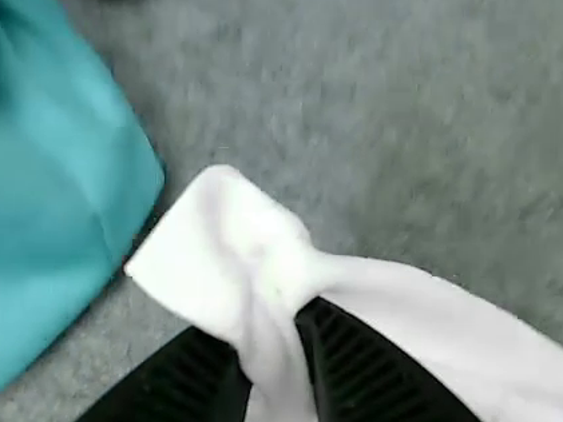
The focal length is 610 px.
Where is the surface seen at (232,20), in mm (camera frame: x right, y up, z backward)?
(-18, 71, -228)

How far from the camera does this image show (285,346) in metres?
0.13

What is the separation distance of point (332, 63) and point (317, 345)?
0.486 feet

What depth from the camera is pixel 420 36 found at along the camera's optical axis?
0.24 m

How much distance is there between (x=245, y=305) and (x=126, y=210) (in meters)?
0.11

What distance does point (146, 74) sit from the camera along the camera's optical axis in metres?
0.23

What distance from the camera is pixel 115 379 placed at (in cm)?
24.1

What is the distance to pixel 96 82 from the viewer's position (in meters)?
0.21

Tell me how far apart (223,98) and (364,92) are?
0.182 feet

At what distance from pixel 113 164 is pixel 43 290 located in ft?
0.17

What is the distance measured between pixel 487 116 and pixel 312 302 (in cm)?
15.5

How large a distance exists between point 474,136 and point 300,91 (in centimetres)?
7.6

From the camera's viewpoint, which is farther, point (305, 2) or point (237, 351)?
point (305, 2)

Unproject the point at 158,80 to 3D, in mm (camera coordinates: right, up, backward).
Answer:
(-45, 48, -227)

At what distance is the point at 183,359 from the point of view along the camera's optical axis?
0.352 ft

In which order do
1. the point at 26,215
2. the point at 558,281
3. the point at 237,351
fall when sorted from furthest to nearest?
the point at 558,281
the point at 26,215
the point at 237,351

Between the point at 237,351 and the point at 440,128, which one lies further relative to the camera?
the point at 440,128

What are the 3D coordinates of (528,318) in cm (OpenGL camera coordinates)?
(11.0, -4.8, -26.7)

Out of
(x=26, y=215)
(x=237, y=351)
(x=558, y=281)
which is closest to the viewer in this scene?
(x=237, y=351)

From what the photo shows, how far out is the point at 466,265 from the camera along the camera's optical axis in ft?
0.85

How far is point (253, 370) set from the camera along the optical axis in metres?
0.12

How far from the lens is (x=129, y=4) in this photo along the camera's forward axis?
0.728ft

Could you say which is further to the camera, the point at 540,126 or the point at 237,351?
the point at 540,126
